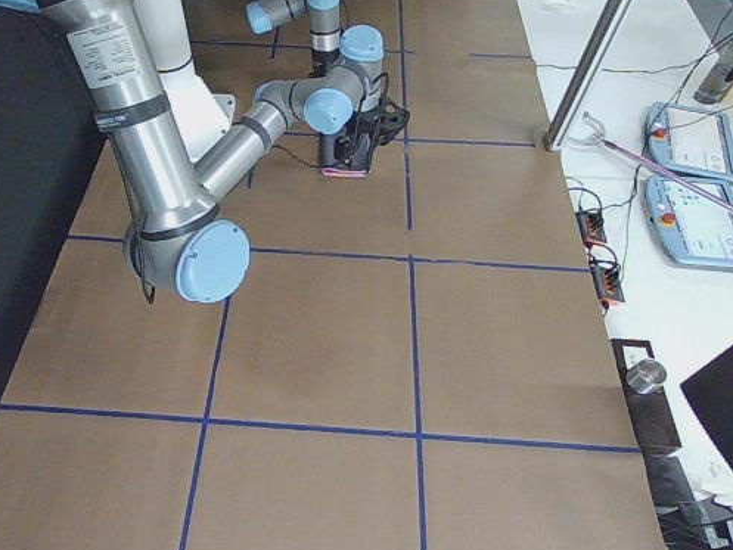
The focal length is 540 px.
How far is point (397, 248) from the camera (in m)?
1.25
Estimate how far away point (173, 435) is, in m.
1.01
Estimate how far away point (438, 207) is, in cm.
132.8
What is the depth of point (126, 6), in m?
0.61
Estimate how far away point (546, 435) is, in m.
1.00
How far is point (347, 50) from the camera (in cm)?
94.7
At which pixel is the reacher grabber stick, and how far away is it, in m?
(599, 137), 1.595 m
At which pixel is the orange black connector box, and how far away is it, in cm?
(590, 223), 137.8 cm
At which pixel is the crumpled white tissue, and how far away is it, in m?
(556, 2), 2.037 m
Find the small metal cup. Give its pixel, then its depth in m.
(645, 376), 1.078 m
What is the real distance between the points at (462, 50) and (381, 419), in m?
1.22
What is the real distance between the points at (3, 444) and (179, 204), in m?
0.62
